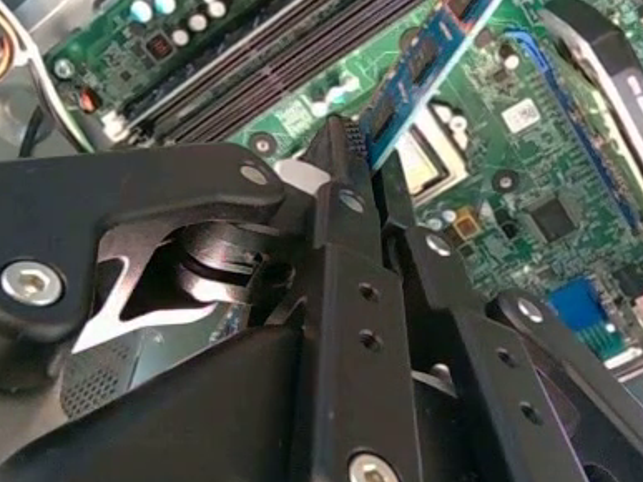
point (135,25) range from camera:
24.8 cm
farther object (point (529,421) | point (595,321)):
point (595,321)
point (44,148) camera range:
29.0 cm
